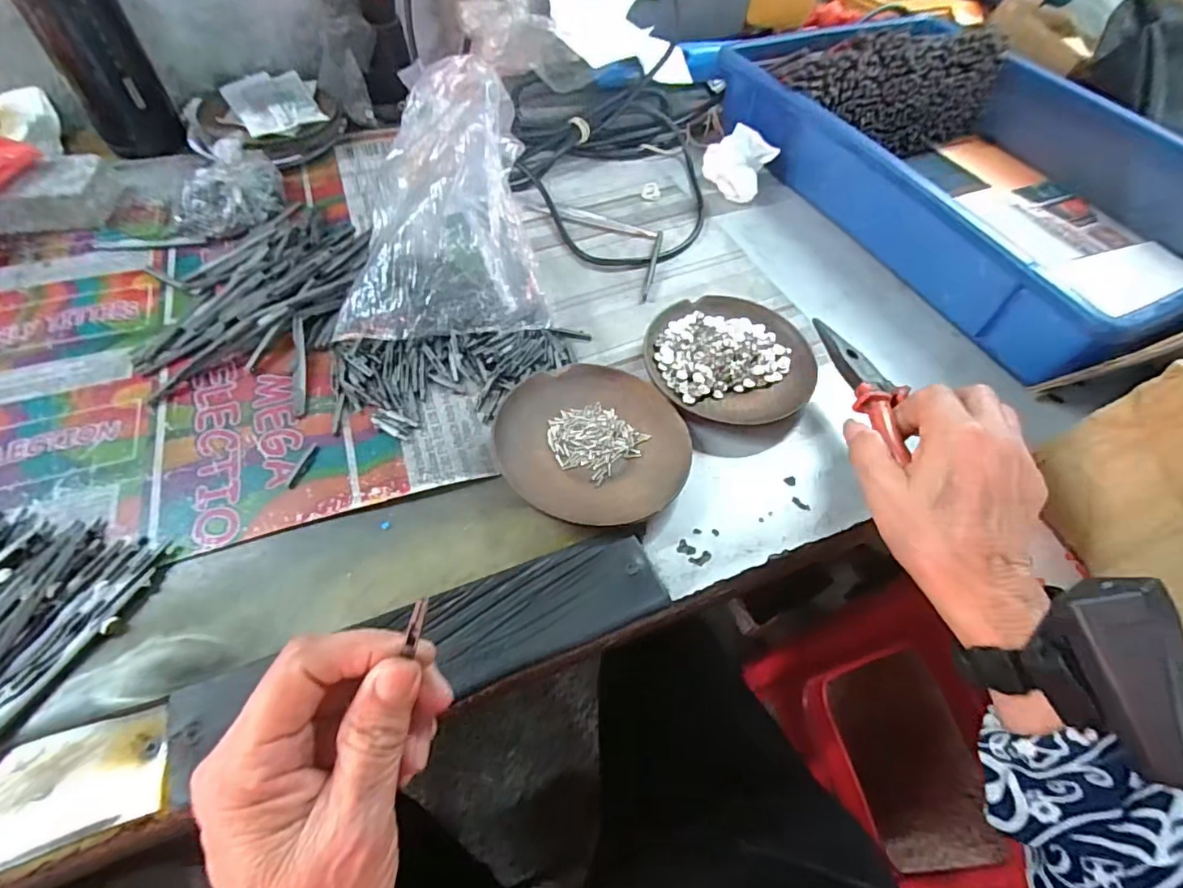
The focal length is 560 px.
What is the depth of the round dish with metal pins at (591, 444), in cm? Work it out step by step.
Edges: (493, 444), (692, 444)
Physical size ≈ 12.0 cm
Apparent size = 692 - 493 = 199 px
Depth = focal length * physical size / apparent size = 560 * 12.0 / 199 = 33.8 cm
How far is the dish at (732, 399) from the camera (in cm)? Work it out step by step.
Edges: (644, 359), (815, 359)
Physical size ≈ 12.0 cm
Apparent size = 815 - 644 = 171 px
Depth = focal length * physical size / apparent size = 560 * 12.0 / 171 = 39.3 cm
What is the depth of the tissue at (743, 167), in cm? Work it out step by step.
Edges: (760, 134), (717, 188)
Physical size ≈ 6.4 cm
Apparent size = sqrt((760 - 717)^2 + (188 - 134)^2) = 69 px
Depth = focal length * physical size / apparent size = 560 * 6.4 / 69 = 51.9 cm
